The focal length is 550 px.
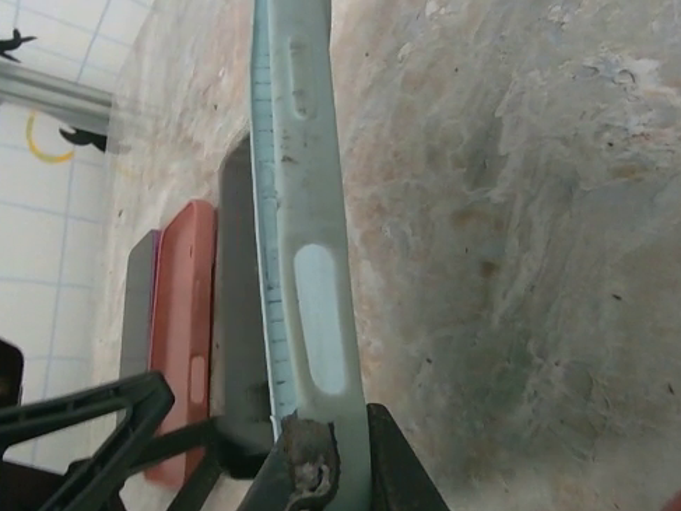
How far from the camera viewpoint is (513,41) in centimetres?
14.1

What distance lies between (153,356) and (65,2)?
0.436 meters

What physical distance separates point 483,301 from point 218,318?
16.6 centimetres

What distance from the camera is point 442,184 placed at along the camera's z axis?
156mm

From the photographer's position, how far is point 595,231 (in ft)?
0.379

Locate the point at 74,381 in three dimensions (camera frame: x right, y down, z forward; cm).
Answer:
(-29.9, 14.2, 61.3)

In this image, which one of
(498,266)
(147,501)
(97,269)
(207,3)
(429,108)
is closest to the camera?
(498,266)

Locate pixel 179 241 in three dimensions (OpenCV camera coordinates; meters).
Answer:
(-0.097, -0.009, 0.330)

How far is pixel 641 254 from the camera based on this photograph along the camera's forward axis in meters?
0.107

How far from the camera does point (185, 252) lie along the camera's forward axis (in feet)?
1.055

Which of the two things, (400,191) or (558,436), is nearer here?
(558,436)

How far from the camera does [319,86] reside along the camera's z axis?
88 mm

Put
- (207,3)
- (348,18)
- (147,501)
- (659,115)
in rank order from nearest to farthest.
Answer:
1. (659,115)
2. (348,18)
3. (147,501)
4. (207,3)

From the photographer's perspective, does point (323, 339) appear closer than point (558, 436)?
Yes

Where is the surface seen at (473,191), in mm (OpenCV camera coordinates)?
(35, -17, 146)

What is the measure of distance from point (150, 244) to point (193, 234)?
6.6 centimetres

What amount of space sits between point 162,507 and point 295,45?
28.4 centimetres

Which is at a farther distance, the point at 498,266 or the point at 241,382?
the point at 241,382

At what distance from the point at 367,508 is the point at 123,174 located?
20.38 inches

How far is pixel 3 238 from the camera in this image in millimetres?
611

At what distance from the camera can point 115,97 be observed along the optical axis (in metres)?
0.644

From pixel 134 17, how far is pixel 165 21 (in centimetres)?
12.7

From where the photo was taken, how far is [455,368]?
0.142m
